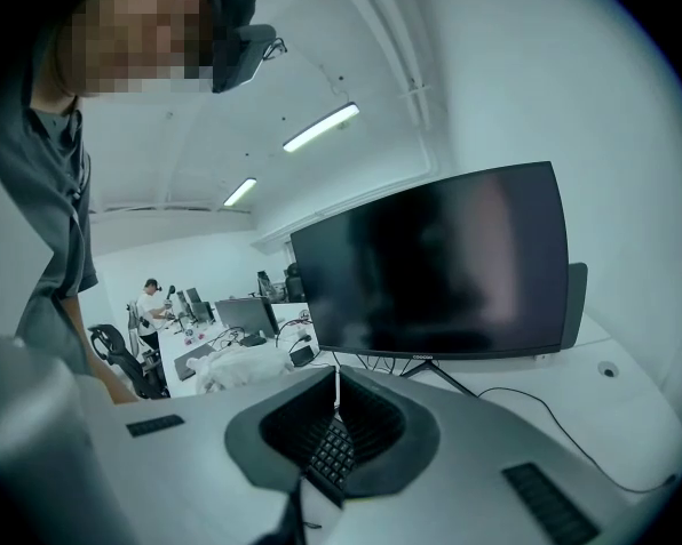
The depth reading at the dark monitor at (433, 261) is 306 mm.
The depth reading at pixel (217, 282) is 3610 mm.
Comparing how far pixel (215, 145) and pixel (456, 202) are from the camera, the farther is pixel (215, 145).
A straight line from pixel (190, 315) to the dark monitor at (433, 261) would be 2848 mm long.
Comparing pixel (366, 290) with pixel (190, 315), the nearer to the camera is pixel (366, 290).
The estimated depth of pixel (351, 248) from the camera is 388 mm.
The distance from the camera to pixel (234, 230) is 4119 mm.
